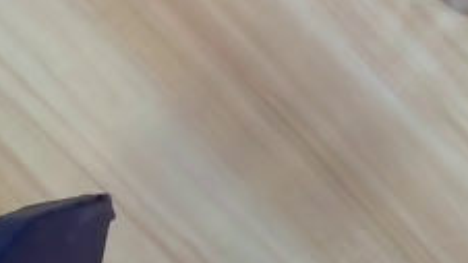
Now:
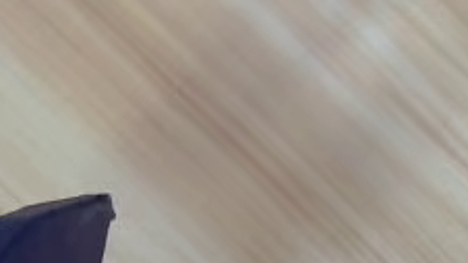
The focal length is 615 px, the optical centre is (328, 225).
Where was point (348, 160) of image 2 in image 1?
[405, 168]
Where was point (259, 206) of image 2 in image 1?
[328, 202]
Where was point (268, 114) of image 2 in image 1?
[339, 125]
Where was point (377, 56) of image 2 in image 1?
[433, 82]
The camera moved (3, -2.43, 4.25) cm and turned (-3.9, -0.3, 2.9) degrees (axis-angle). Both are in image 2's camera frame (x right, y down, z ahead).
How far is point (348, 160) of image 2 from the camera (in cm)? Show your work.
Match in image 1: (405, 168)
Lens distortion: small
Corrected for the turn = (405, 168) rotated by (3.9, 0.3, -2.9) degrees = (405, 121)
Disparity in x = 405 − 348 = 57 px
Pixels from centre = 405 − 328 = 77 px
Depth = (focal length × move right − pixels from centre × move ahead) / disparity = (615 × 3 − 77 × 4.25) / 57 = (1845 − 327.25) / 57 = 1517.75 / 57 = 26.6 cm
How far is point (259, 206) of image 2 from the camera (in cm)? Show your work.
Match in image 1: (328, 202)
Lens distortion: small
Corrected for the turn = (328, 202) rotated by (3.9, 0.3, -2.9) degrees = (329, 160)
Disparity in x = 329 − 259 = 70 px
Pixels from centre = 329 − 328 = 1 px
Depth = (focal length × move right − pixels from centre × move ahead) / disparity = (615 × 3 − 1 × 4.25) / 70 = (1845 − 4.25) / 70 = 1840.75 / 70 = 26.3 cm
